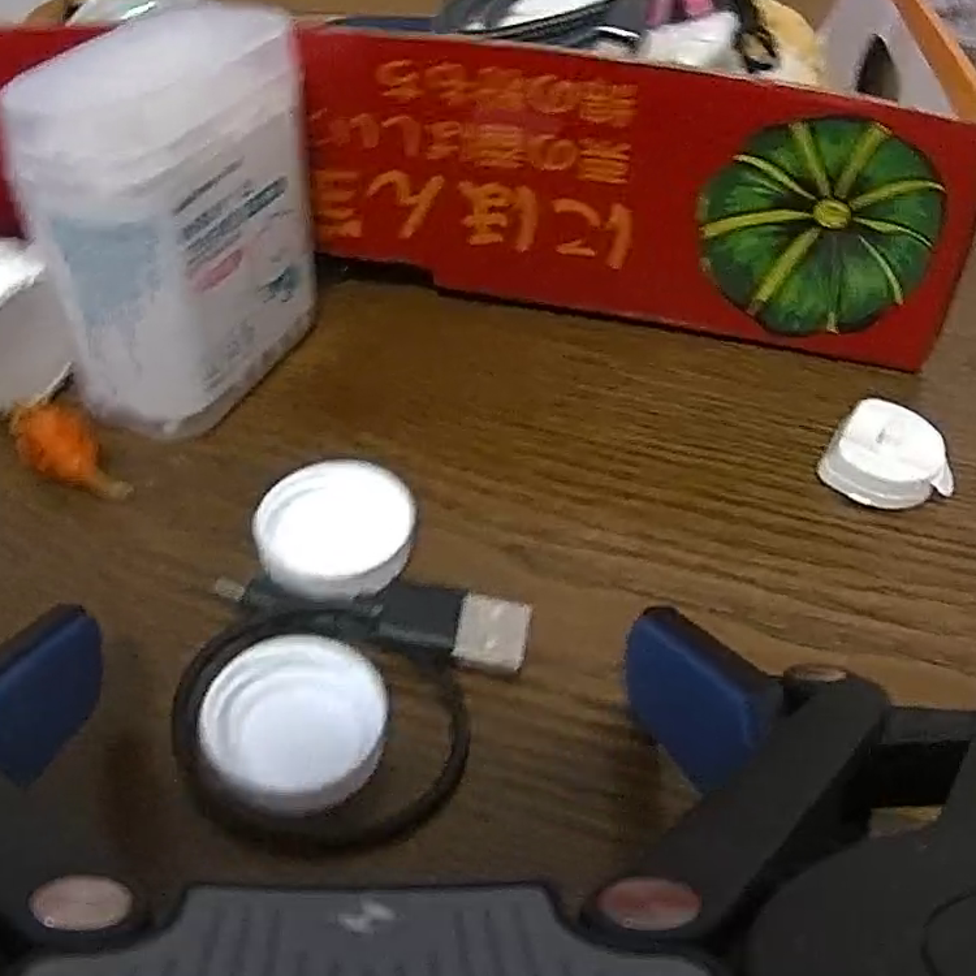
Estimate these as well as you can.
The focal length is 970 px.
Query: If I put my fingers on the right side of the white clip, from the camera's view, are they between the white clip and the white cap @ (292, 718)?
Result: no
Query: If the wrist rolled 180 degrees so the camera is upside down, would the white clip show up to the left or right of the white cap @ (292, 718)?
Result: left
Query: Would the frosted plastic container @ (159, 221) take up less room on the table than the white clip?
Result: no
